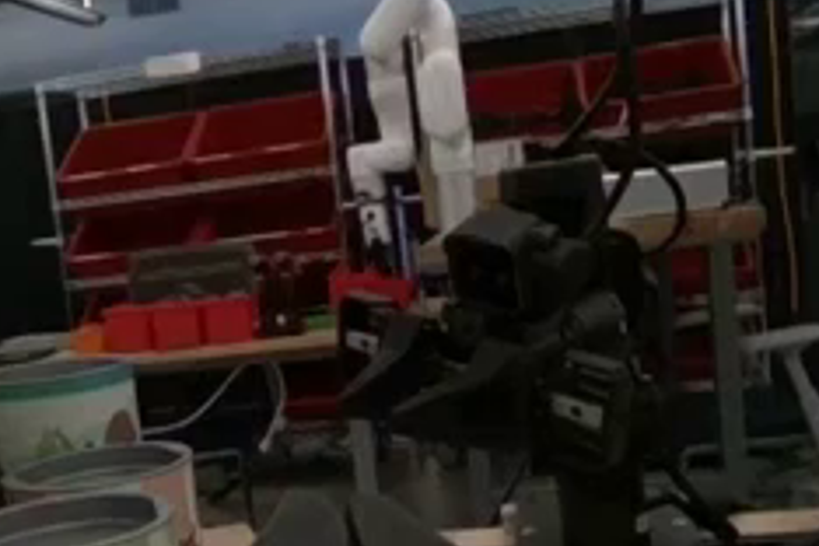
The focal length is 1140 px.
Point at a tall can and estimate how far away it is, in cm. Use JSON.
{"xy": [54, 404], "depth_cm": 40.7}
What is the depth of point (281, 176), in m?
3.986
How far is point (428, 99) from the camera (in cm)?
271.0
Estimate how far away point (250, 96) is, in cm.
471.4
